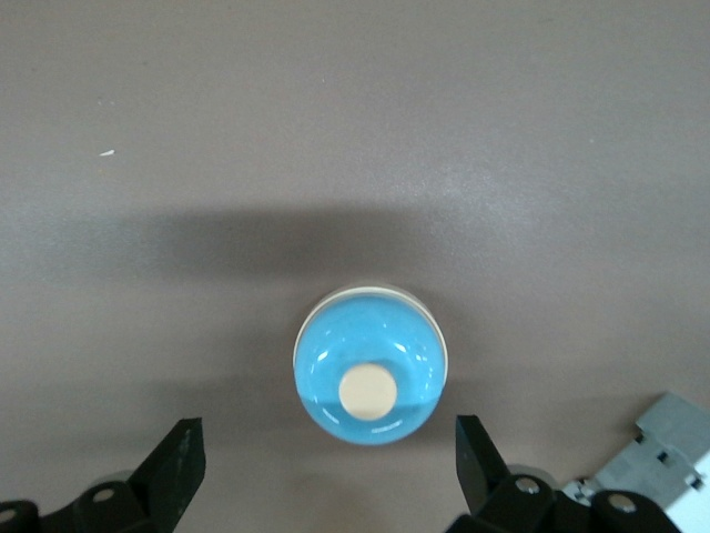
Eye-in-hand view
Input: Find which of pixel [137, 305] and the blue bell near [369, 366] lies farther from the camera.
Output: pixel [137, 305]
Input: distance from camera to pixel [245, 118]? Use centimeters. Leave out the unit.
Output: 17.9
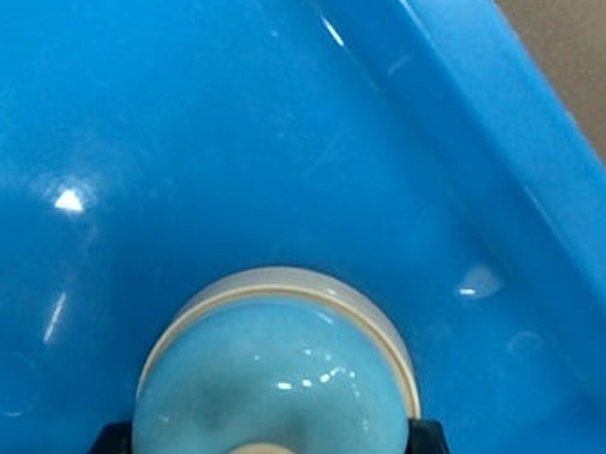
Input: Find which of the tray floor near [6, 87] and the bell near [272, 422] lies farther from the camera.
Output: tray floor
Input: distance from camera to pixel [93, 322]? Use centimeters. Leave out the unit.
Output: 16.9
